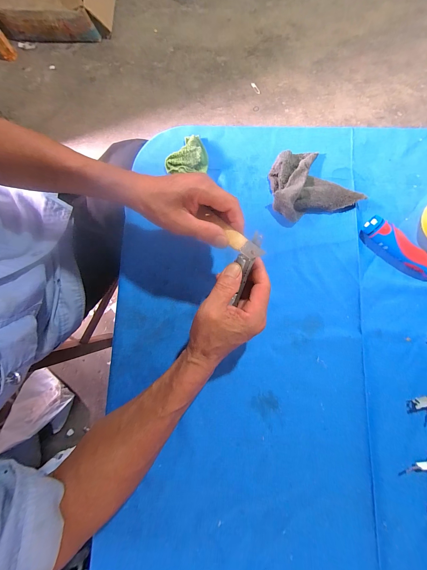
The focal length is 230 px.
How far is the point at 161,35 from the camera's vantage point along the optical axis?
116.1 cm

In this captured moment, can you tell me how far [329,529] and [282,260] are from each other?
34.7cm

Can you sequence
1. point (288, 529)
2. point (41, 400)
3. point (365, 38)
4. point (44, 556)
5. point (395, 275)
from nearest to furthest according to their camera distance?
point (44, 556)
point (288, 529)
point (395, 275)
point (41, 400)
point (365, 38)

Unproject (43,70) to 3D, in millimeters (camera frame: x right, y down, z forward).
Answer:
(-899, -1147, 1133)

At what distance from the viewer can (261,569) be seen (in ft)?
1.047

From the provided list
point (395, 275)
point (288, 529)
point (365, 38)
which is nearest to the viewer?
point (288, 529)

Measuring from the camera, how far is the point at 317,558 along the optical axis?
317 mm

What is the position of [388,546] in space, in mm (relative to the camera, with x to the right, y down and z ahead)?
(217, 315, 319)

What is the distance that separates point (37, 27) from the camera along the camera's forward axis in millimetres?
1090

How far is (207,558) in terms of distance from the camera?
0.323 meters

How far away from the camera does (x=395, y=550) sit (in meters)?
0.318

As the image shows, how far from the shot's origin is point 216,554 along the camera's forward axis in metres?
0.323

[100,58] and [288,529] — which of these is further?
[100,58]

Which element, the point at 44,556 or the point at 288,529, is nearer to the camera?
the point at 44,556

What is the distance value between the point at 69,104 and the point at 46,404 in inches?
54.04

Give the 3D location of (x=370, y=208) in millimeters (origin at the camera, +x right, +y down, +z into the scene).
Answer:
(267, -134, 367)

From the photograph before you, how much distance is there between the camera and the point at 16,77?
3.745 feet

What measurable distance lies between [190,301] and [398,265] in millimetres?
330

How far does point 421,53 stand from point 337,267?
5.454 feet

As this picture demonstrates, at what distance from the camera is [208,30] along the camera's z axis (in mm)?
1158

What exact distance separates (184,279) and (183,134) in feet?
0.867

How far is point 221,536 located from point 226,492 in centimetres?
4.3
